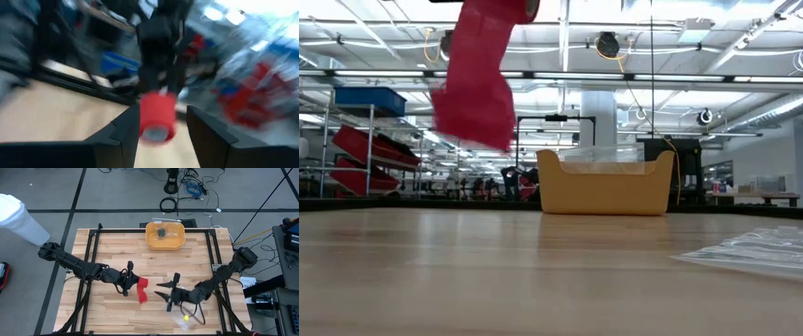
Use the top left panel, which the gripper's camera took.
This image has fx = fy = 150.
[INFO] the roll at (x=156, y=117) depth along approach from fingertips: 5.1cm
